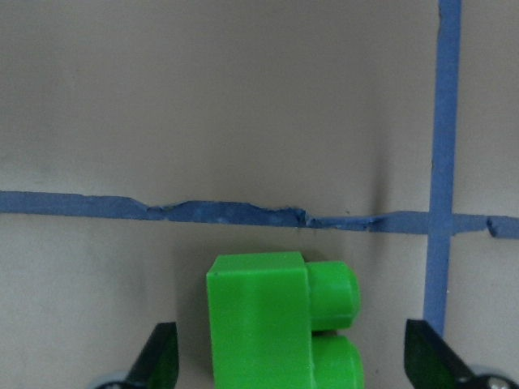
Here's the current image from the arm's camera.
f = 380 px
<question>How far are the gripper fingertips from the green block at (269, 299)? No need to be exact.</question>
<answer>3 cm</answer>
